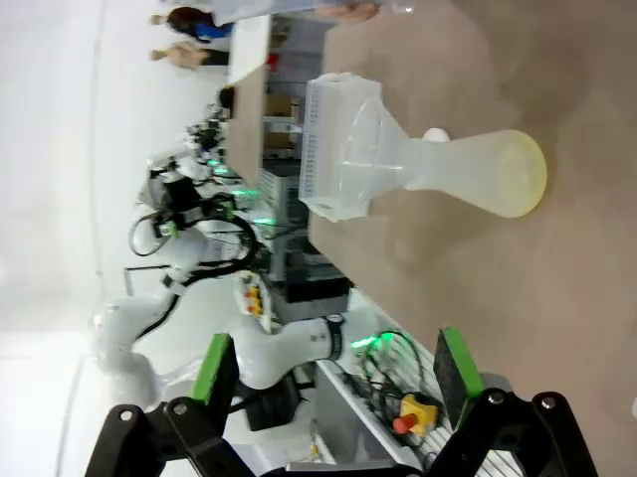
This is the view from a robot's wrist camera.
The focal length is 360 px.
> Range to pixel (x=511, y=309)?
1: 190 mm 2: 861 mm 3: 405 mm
3
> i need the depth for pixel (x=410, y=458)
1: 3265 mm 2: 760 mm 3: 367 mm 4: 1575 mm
2
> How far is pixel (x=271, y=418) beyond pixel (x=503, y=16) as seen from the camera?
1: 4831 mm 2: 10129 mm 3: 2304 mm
3
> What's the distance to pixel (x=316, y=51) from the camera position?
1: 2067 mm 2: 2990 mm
2
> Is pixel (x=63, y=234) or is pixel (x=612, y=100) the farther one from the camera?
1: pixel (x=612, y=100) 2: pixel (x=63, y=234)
2
